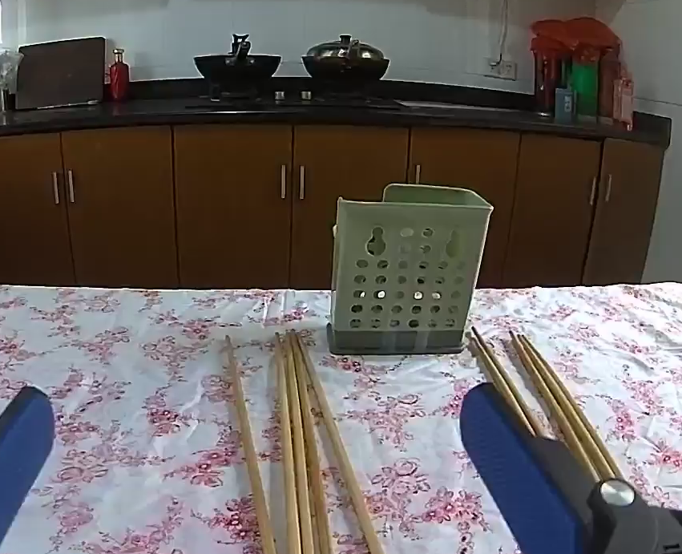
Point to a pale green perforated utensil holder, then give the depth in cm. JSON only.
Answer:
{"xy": [407, 270], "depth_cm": 41.9}

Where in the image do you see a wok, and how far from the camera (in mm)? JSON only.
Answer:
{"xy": [236, 63], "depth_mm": 1489}

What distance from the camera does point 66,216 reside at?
4.764 ft

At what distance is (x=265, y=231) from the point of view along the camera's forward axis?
5.197 feet

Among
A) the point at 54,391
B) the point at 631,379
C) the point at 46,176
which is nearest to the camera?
the point at 54,391

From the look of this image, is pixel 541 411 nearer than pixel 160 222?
Yes

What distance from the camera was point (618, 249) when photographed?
5.998 feet

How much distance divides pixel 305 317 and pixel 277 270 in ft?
3.798

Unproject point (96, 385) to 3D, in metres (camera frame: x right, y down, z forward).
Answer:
(-0.195, 0.091, 0.358)

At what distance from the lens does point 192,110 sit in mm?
1436

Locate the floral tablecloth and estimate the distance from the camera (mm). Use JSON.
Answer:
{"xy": [70, 342], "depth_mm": 411}

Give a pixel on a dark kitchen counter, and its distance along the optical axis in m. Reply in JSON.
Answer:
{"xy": [343, 110], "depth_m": 1.482}

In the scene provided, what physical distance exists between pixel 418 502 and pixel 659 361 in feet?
1.151

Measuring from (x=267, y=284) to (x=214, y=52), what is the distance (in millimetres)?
1009

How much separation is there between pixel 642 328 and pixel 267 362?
0.450 metres

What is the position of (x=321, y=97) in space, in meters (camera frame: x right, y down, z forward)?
(-0.055, -0.630, 1.657)

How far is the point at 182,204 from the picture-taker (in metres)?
1.505

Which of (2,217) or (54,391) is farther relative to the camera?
(2,217)

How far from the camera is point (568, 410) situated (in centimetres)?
36.7

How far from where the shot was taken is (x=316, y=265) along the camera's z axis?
5.449 ft

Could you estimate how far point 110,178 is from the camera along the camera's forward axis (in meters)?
1.431

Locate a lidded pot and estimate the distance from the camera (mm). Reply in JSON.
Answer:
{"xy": [345, 59], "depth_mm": 1589}
